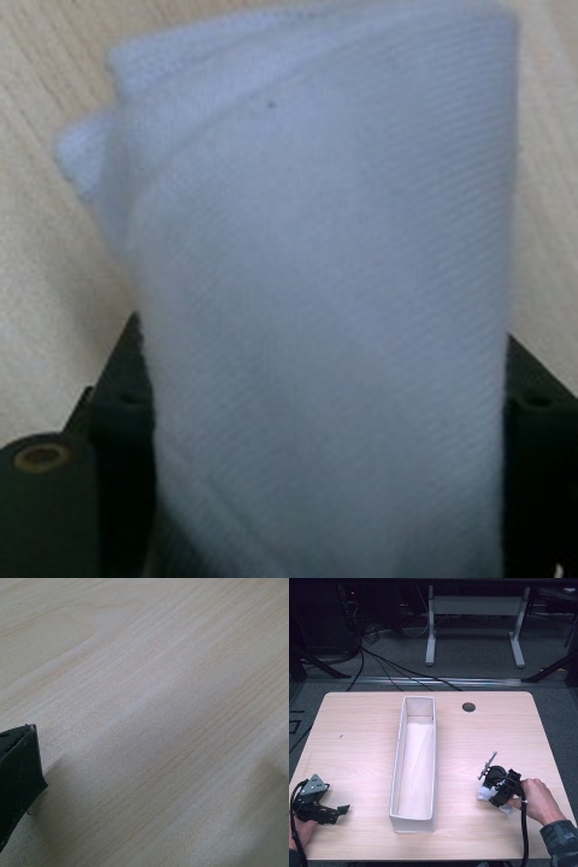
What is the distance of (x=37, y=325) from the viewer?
11.4cm

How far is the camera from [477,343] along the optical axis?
0.259 ft

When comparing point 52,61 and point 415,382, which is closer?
point 415,382

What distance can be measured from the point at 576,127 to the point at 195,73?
82mm

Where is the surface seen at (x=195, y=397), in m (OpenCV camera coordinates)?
(-0.011, 0.013, 0.075)

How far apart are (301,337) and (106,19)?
0.07 m

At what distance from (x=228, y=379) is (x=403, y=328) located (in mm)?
21

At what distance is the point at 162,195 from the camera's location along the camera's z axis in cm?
7.5

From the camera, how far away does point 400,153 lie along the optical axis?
76mm

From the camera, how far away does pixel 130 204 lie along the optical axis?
79 millimetres

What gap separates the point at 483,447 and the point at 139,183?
0.05 metres

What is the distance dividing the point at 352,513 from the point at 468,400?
0.062ft

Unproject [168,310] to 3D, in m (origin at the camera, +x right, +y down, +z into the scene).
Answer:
(-0.014, 0.002, 0.076)

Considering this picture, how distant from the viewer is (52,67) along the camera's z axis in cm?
10.9

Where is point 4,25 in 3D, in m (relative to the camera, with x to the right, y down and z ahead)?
(-0.048, -0.044, 0.107)

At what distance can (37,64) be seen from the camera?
0.357 feet

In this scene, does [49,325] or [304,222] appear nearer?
[304,222]

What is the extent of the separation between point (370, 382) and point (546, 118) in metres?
0.08

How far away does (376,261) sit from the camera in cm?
7.5

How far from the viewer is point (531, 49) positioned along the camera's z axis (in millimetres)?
123

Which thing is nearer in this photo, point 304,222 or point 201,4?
point 304,222
